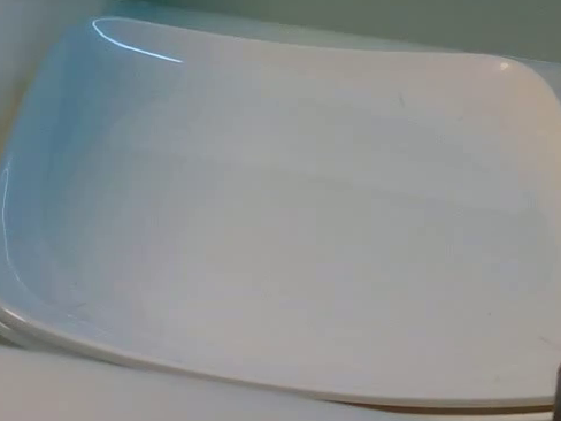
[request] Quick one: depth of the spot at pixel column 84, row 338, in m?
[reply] Roughly 0.328 m.
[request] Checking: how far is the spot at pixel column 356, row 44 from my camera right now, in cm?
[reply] Roughly 55.9 cm.
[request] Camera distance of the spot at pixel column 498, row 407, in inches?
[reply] Roughly 13.1 in.
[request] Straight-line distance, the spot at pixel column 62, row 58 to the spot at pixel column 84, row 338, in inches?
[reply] Roughly 7.3 in.
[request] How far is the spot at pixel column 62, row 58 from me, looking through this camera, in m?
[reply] Roughly 0.471 m.
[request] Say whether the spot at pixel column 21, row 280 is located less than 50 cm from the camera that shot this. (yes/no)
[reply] Yes.
